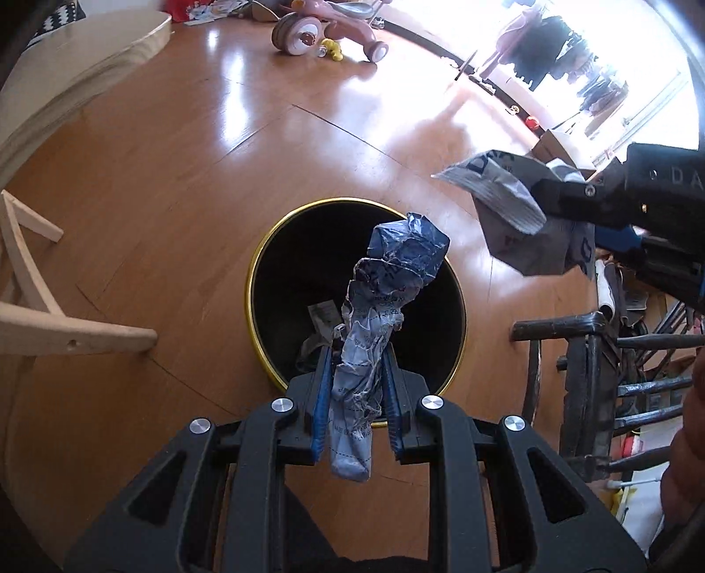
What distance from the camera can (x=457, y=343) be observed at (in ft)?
1.004

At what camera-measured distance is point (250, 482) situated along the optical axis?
44mm

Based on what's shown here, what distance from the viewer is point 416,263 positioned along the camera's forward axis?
10.9cm

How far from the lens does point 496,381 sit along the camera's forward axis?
2.063 ft

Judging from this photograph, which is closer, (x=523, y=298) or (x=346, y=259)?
(x=346, y=259)

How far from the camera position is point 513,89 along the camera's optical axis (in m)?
1.797

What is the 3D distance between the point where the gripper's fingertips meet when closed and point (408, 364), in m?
0.276

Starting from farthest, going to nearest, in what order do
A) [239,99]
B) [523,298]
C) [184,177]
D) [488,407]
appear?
[523,298] → [239,99] → [488,407] → [184,177]

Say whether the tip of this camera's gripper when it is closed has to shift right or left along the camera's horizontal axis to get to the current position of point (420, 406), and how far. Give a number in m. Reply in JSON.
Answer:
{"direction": "right", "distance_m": 0.020}

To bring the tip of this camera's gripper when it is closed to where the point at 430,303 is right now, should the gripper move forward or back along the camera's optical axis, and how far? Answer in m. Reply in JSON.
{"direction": "forward", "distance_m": 0.239}

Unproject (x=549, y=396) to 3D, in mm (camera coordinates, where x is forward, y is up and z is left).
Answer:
(694, -377, -671)

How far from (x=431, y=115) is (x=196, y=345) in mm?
1309

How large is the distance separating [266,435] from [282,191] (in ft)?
1.996

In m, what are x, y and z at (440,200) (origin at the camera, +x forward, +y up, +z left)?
(0.806, 0.271, -0.276)

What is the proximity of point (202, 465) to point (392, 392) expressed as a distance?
0.062 metres

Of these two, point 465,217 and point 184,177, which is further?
point 465,217

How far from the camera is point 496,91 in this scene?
1932mm

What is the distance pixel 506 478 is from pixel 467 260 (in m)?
0.768

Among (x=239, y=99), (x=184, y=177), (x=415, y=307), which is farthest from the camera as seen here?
(x=239, y=99)

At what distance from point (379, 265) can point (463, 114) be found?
1658mm

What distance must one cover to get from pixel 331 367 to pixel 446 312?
0.273m

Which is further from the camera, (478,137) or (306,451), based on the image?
(478,137)

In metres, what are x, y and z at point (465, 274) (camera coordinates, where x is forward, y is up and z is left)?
(0.721, 0.033, -0.313)

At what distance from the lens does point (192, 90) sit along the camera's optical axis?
0.616 m

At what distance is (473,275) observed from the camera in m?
0.735

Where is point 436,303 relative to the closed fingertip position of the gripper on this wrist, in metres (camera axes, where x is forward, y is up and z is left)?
(0.227, 0.010, -0.113)

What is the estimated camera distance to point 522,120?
2.056 metres
